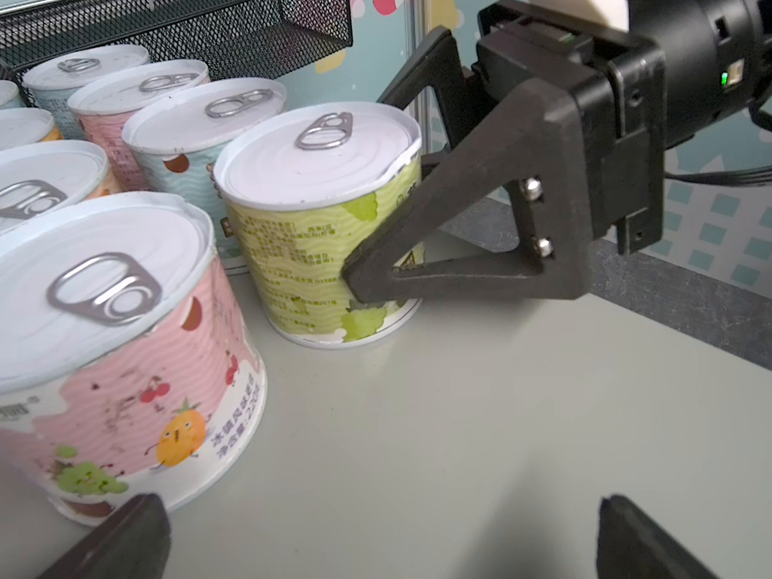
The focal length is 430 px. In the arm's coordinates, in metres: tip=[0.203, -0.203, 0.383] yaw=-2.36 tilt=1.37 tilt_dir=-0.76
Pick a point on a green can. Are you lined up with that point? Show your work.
Green can: pixel (298, 237)
Where the gripper would land if it went straight down: (385, 575)
Gap right in the picture: about -0.021 m
Gap up in the picture: about 0.073 m
Picture right, in the arm's axes = (cos(yaw), sin(yaw)) = (cos(-2.36), sin(-2.36)) = (-0.710, -0.704)
Picture up, in the arm's axes = (-sin(yaw), cos(yaw)) = (0.704, -0.710)
Move = gap right * picture right + gap up * picture up = -0.021 * (-0.710, -0.704) + 0.073 * (0.704, -0.710) = (0.066, -0.037) m
Target = tip + move = (0.203, -0.203) + (0.066, -0.037) = (0.269, -0.240) m
Length of the move = sqrt(0.066^2 + (-0.037)^2) = 0.076 m
Lined up (within 0.02 m)? 0.076 >= 0.02, so no
